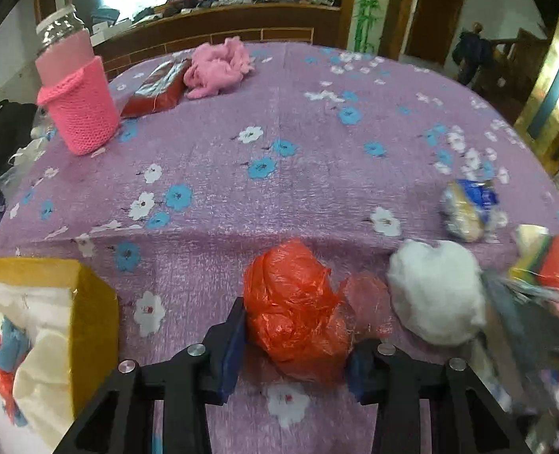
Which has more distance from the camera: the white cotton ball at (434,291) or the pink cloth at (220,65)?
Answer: the pink cloth
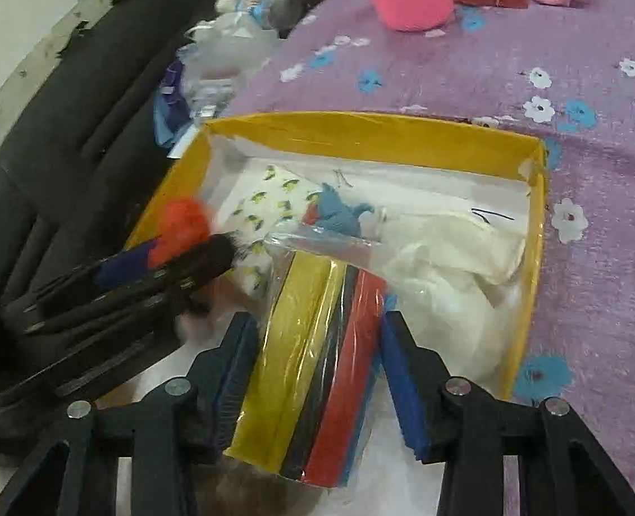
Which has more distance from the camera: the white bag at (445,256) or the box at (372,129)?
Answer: the box
